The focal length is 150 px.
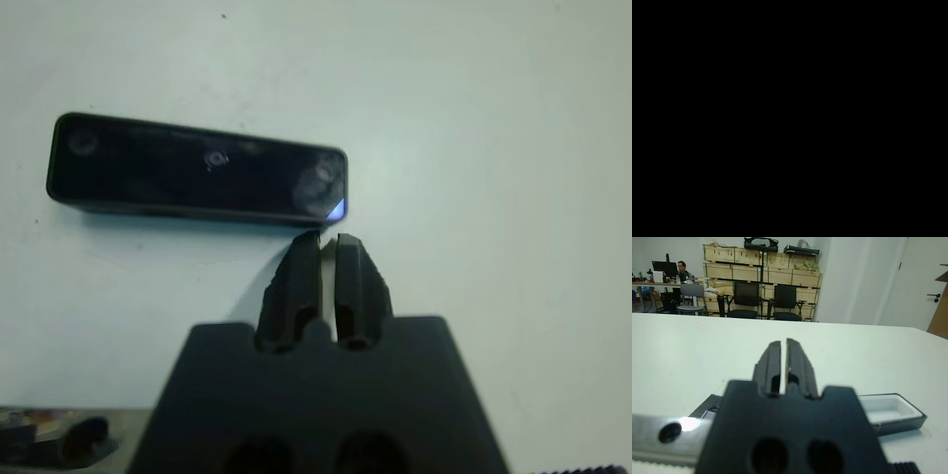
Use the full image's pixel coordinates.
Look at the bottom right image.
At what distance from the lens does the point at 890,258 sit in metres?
2.386

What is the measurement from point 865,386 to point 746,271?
3207mm

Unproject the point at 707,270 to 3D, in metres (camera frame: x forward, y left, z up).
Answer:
(2.786, 1.453, 1.652)

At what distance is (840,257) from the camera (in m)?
2.566

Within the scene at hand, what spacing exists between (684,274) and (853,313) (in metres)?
3.339

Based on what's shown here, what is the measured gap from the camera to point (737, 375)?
27.3 centimetres

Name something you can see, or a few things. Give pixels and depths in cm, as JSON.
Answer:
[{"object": "seated person", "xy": [681, 267], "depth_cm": 274.6}]

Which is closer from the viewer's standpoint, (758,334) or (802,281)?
(758,334)

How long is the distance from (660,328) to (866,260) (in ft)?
10.370

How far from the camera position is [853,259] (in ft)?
8.288

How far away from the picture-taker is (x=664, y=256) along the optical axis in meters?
2.892

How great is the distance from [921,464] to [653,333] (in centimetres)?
60.8

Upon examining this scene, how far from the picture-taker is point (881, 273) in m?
2.507

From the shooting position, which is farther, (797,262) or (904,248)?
(797,262)

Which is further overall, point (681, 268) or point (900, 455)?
point (681, 268)

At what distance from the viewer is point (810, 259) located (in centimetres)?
287.8

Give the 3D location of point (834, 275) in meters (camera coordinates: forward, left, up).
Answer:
(2.707, -0.968, 1.506)

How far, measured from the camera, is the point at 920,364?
371 mm
